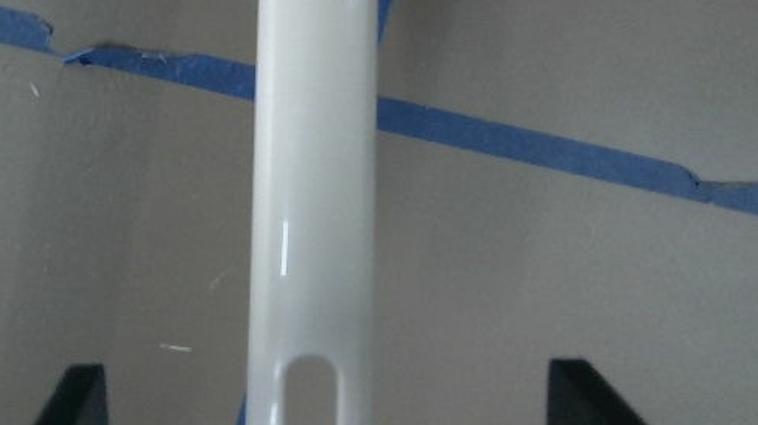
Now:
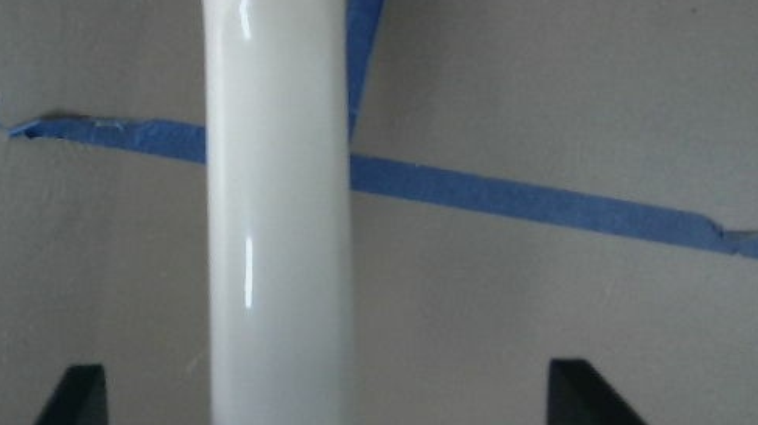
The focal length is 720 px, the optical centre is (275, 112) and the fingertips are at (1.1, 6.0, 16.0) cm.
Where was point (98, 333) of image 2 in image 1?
[132, 250]
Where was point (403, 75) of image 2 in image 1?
[419, 25]
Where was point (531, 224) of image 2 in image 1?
[527, 167]
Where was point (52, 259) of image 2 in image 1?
[94, 178]
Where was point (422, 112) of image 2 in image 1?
[435, 59]
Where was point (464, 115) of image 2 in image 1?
[472, 64]
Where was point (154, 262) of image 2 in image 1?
[186, 185]
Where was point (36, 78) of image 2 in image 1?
[91, 11]
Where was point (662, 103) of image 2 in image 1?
[648, 60]
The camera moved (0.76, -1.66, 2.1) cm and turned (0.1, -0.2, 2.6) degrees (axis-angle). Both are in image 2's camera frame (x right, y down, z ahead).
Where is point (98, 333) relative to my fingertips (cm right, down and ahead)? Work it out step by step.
Match in image 1: (132, 250)
Lens distortion: small
Corrected for the turn = (132, 250) rotated by (-0.1, 0.2, -2.6) degrees = (141, 257)
Shift in y = 257 − 333 = -76 px
Pixels from centre = 257 − 112 = 145 px
Depth = (focal length × move down − pixels from centre × move ahead) ÷ shift = (720 × (-1.66) − 145 × 2.1) ÷ (-76) = (-1195.2 − 304.5) ÷ (-76) = -1499.7 ÷ (-76) = 19.7 cm
Right of the camera = (x − centre x) × depth ÷ focal length = (98 − 275) × 19.7 ÷ 720 = -4.8 cm
Down from the camera = (y − centre y) × depth ÷ focal length = (333 − 112) × 19.7 ÷ 720 = 6.0 cm
From the fingertips = (right, down, depth) − fingertips = (-4.8, 6.0, 19.7) − (1.1, 6.0, 16.0) = (-5.9, 0.0, 3.7) cm
If I closed now, would that point be between the fingertips? no
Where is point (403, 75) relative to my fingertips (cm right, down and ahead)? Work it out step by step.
Match in image 1: (419, 25)
Lens distortion: small
Corrected for the turn = (419, 25) rotated by (-0.1, 0.2, -2.6) degrees = (418, 20)
Shift in y = 20 − 75 = -55 px
Pixels from centre = 20 − 112 = -92 px
Depth = (focal length × move down − pixels from centre × move ahead) ÷ shift = (720 × (-1.66) − (-92) × 2.1) ÷ (-55) = (-1195.2 − (-193.2)) ÷ (-55) = -1002 ÷ (-55) = 18.2 cm
Right of the camera = (x − centre x) × depth ÷ focal length = (403 − 275) × 18.2 ÷ 720 = 3.2 cm
Down from the camera = (y − centre y) × depth ÷ focal length = (75 − 112) × 18.2 ÷ 720 = -0.9 cm
From the fingertips = (right, down, depth) − fingertips = (3.2, -0.9, 18.2) − (1.1, 6.0, 16.0) = (2.1, -6.9, 2.2) cm
If I closed now, would that point be between the fingertips? no
